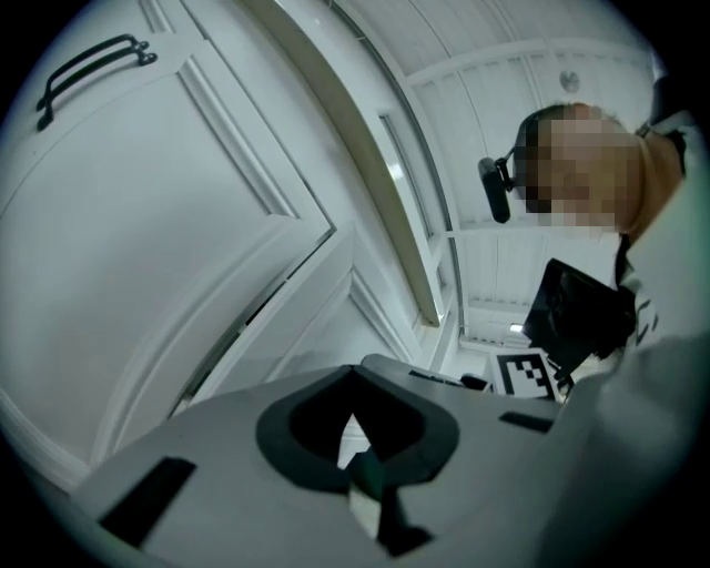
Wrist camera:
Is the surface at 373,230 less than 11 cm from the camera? no
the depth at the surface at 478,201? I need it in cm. 165.5 cm.
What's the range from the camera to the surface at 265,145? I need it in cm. Approximately 12.0 cm.
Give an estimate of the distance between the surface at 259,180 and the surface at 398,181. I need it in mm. About 181 mm.
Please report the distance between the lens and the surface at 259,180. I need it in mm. Estimated at 124 mm.
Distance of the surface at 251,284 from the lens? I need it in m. 0.131 m from the camera.
